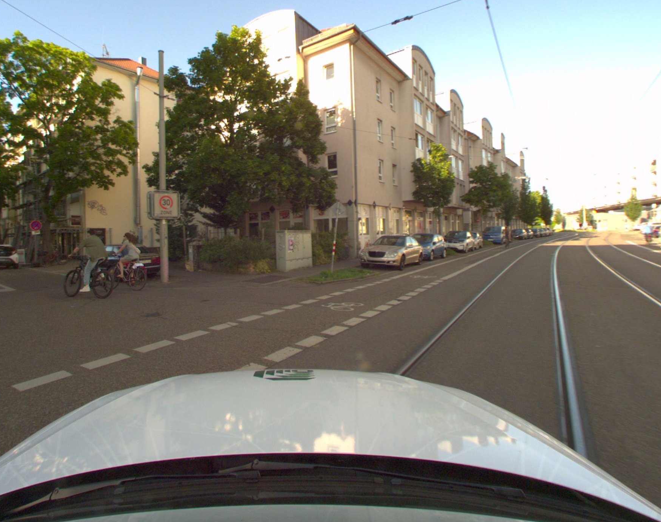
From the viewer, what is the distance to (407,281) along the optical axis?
11744 mm

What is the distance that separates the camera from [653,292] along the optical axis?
930 cm

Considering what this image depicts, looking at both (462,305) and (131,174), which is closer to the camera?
(462,305)

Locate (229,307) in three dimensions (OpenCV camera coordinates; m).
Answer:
(-2.19, 0.96, 7.67)

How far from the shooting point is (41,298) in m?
8.96

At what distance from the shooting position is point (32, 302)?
8342 mm

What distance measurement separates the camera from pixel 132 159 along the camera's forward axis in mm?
23425

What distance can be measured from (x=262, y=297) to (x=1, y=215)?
148ft

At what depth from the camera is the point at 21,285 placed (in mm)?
11879

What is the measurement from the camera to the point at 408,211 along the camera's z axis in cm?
2995

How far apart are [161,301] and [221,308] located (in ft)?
7.06

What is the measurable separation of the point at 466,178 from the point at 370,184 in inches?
899

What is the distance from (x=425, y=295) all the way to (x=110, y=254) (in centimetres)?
808

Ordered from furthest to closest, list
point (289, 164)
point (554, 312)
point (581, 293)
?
point (289, 164) → point (581, 293) → point (554, 312)

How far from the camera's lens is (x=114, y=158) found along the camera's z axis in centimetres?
2317

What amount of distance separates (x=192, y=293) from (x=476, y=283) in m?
7.93

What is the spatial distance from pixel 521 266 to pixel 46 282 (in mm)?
18418

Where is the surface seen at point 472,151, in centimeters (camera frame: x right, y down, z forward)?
(1723, -1360, 4739)

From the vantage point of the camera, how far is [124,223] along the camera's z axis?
2586cm

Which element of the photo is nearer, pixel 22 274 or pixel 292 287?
pixel 292 287

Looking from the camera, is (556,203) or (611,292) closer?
(611,292)

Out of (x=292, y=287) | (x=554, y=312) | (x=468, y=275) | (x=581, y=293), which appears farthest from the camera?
(x=468, y=275)

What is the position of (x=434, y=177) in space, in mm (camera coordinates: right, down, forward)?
(7146, -5896, 26815)
